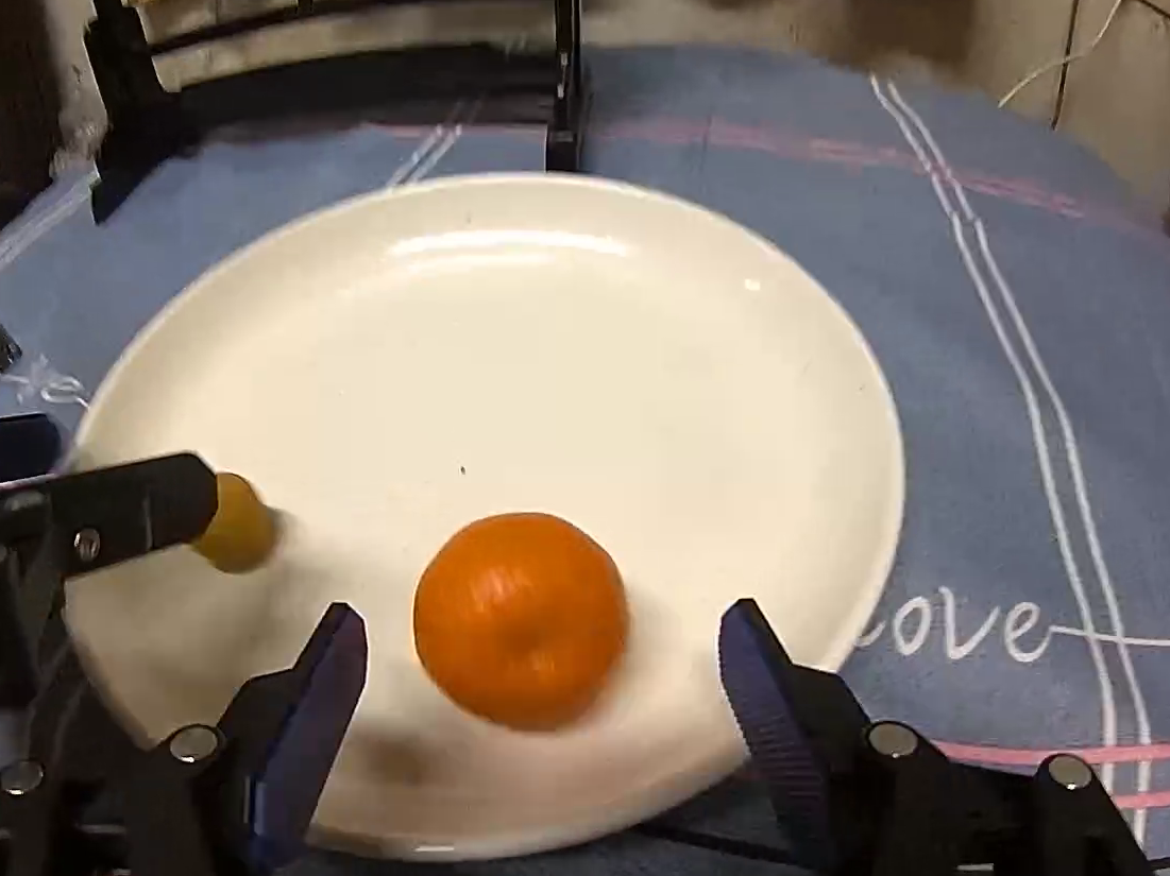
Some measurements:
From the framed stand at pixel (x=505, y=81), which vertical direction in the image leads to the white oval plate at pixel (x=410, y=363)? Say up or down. down
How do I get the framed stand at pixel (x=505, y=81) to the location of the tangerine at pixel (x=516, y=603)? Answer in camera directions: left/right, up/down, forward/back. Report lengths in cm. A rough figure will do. right by 2 / down by 26 / back by 23
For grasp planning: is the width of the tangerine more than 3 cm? Yes
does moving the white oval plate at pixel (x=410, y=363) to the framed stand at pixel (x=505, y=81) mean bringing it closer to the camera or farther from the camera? farther
